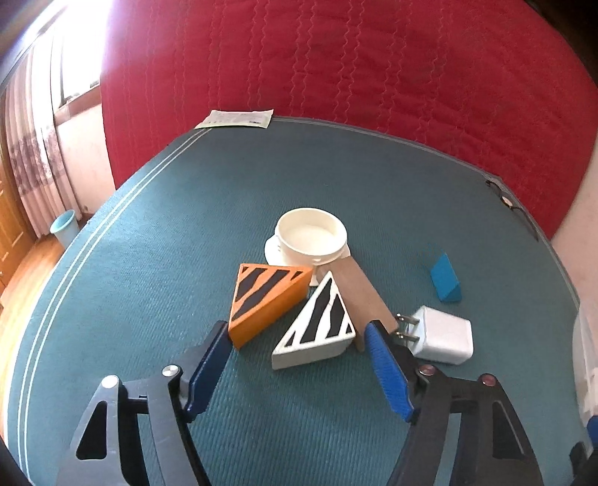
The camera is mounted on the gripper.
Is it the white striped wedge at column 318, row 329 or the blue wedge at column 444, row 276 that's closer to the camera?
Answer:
white striped wedge
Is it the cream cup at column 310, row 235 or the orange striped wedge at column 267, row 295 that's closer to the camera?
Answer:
orange striped wedge
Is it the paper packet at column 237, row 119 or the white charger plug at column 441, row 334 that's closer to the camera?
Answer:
white charger plug
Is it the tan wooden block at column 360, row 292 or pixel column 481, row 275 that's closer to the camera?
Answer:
tan wooden block at column 360, row 292
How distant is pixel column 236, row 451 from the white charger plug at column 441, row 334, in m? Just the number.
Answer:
0.133
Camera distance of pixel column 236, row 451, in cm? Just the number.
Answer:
8.6
